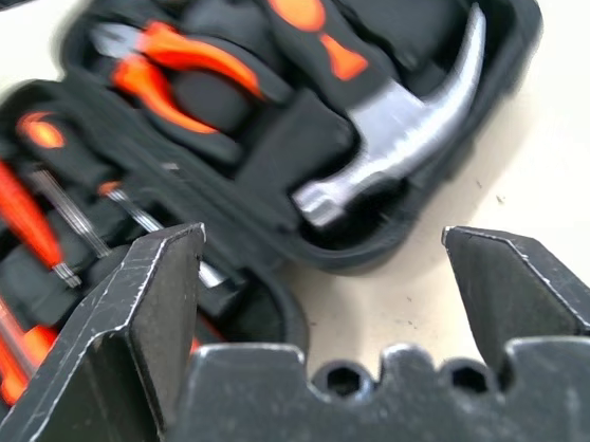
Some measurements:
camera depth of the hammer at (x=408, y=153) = 163 mm.
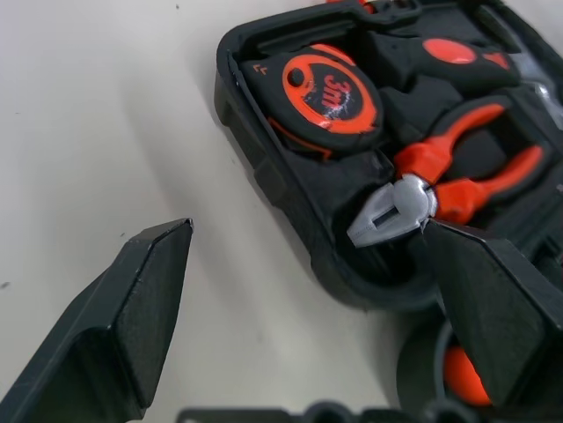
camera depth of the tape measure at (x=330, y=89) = 166 mm.
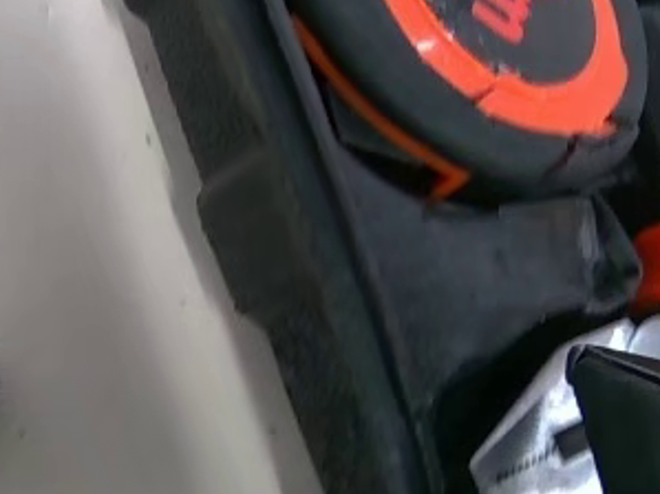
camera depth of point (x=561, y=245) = 121 mm.
